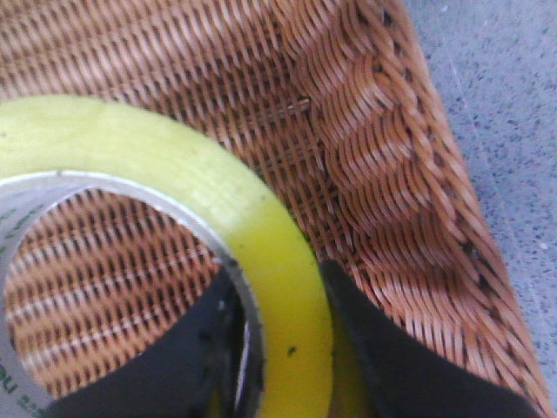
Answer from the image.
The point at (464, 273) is 6.0cm above the work surface.
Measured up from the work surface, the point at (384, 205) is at 3.4cm.
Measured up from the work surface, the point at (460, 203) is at 6.5cm.
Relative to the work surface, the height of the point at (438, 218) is 5.7cm.
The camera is 21.0cm above the work surface.
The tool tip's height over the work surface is 9.3cm.
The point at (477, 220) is 6.6cm above the work surface.
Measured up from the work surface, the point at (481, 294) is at 6.3cm.
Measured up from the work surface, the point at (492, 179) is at 0.0cm.
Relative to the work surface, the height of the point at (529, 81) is 0.0cm.
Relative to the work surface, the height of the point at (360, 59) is 4.7cm.
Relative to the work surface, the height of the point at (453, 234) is 6.2cm.
